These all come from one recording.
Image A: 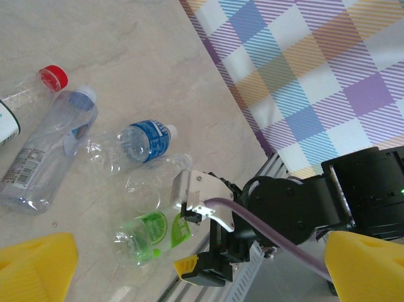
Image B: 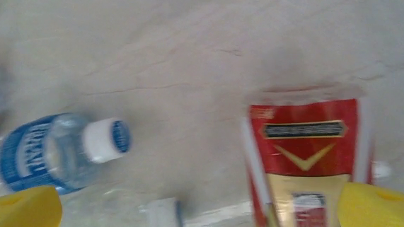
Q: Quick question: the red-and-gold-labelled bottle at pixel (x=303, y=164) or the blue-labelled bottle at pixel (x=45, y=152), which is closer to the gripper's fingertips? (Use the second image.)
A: red-and-gold-labelled bottle
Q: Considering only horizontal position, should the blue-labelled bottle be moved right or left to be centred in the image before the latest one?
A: right
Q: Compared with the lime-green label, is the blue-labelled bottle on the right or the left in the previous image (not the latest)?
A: left
